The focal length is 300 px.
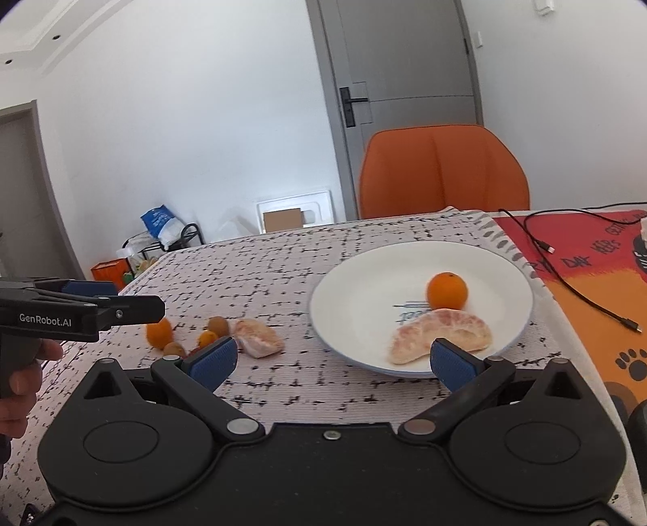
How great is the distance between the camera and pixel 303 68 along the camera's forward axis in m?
1.420

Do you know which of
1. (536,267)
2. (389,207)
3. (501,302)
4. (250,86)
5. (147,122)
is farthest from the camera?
(147,122)

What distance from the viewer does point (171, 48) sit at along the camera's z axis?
1.358 m

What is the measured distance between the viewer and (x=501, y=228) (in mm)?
395

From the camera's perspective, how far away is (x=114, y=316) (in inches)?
5.81

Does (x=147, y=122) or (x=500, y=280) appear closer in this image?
(x=500, y=280)

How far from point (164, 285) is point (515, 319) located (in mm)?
502

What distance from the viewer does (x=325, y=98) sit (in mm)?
1489

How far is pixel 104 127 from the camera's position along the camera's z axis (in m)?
1.605

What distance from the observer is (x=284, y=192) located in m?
1.773

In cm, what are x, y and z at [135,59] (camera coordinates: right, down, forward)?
(-136.2, -143.7, 137.4)

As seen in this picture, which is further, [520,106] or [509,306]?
[520,106]

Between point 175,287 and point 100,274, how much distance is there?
2.357m

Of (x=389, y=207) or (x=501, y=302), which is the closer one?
(x=501, y=302)

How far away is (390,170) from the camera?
2.389ft

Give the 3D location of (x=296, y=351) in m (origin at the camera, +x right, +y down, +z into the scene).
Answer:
(-0.033, 0.078, 0.269)

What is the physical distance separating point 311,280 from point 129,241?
2074mm

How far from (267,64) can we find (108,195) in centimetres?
158.8

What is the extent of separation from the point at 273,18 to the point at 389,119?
3.047ft

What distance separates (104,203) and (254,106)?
4.894ft

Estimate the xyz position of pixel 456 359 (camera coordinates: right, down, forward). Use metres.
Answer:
(0.046, 0.034, 0.101)

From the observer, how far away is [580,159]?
0.676 metres

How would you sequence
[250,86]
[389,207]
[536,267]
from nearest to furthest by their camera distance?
[536,267] < [389,207] < [250,86]
